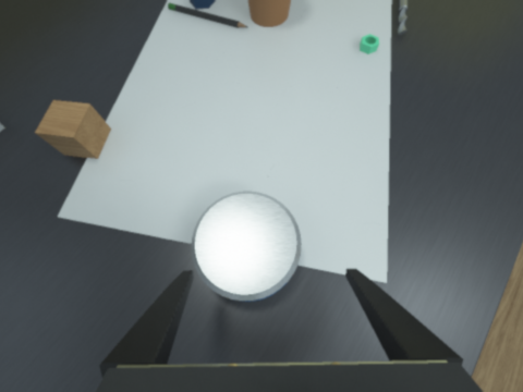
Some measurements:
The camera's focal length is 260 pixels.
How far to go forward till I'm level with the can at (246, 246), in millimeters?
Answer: 42 millimeters
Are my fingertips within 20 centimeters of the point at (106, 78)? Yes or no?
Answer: no
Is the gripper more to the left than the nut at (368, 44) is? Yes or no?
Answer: yes
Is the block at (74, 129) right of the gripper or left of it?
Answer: left
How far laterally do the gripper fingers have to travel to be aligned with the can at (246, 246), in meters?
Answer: left by 0.014 meters
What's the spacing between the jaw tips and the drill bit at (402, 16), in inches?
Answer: 14.4 inches
